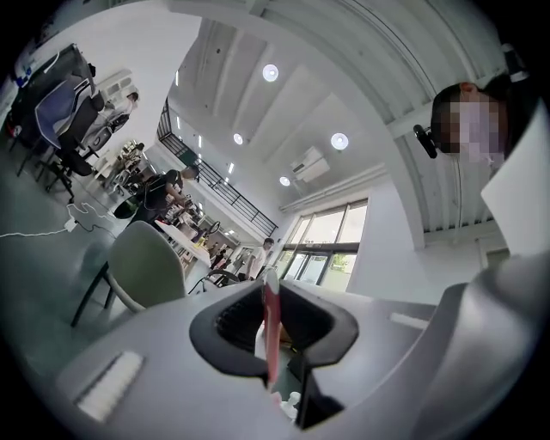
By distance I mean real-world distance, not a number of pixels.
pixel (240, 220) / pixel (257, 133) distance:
423 centimeters
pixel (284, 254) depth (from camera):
521 centimeters
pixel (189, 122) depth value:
488 centimeters
